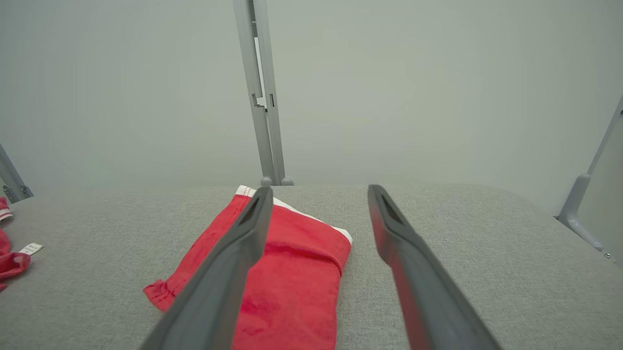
Along the viewing direction, how far away is the surface at (x=227, y=32), in inches? Answer in JSON.
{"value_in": 24.4}
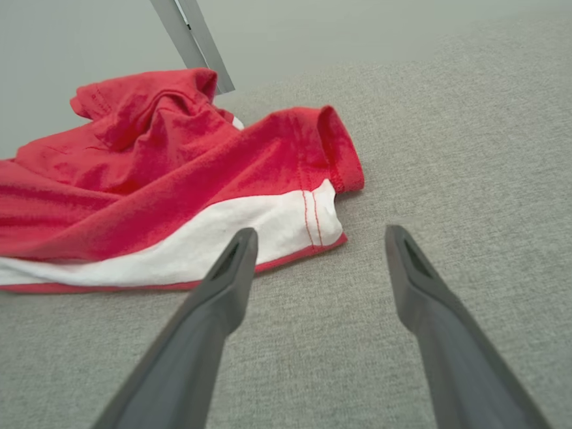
Along the viewing direction, how far away is the surface at (x=259, y=20), in inches? Answer in JSON.
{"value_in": 23.5}
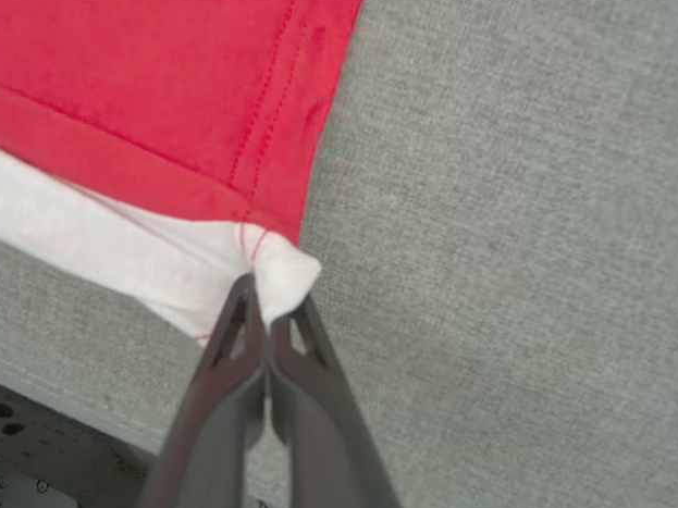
Along the viewing direction, how far away is the surface at (x=624, y=203), in inches? Answer in JSON.
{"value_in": 6.0}
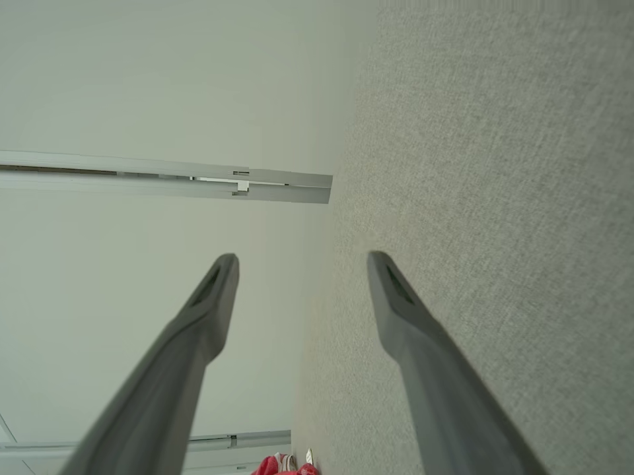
Along the viewing direction, how far away is the surface at (x=385, y=297), in inches? Answer in JSON.
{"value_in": 3.6}
